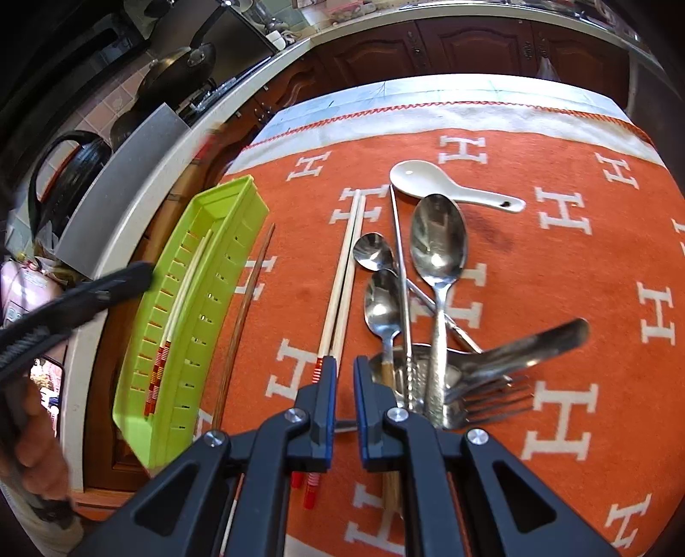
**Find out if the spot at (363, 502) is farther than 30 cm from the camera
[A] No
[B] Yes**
A

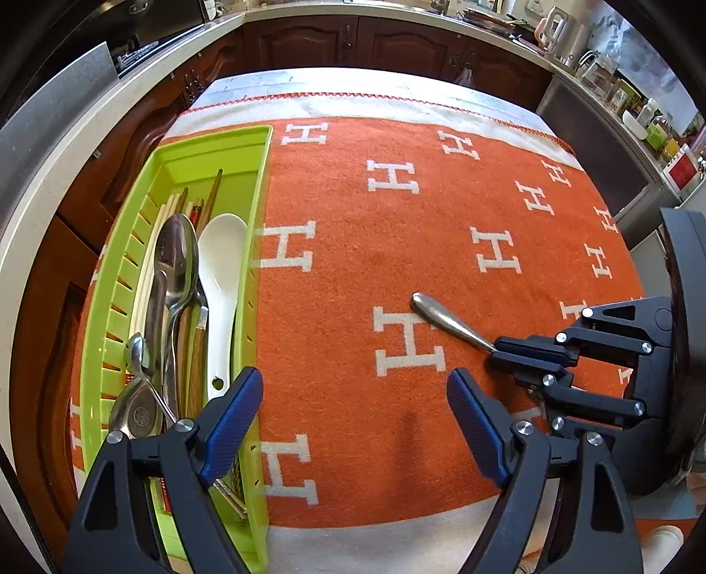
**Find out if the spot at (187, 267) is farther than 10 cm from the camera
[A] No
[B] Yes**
B

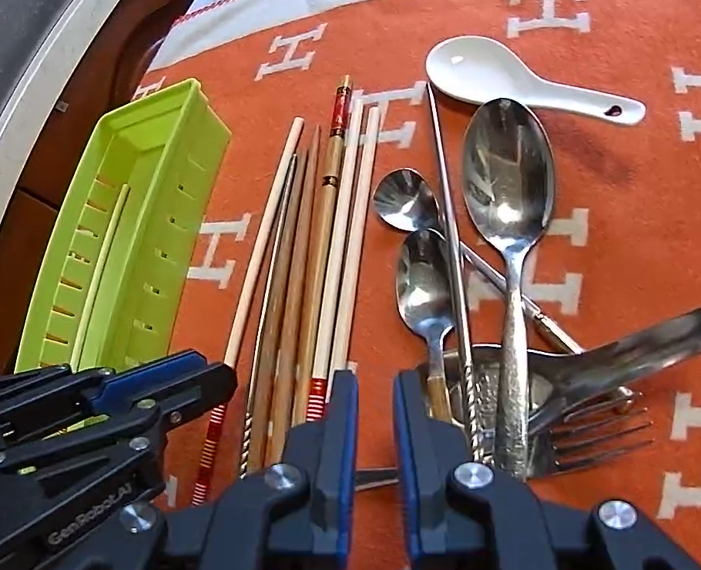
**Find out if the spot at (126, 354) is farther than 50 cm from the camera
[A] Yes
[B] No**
B

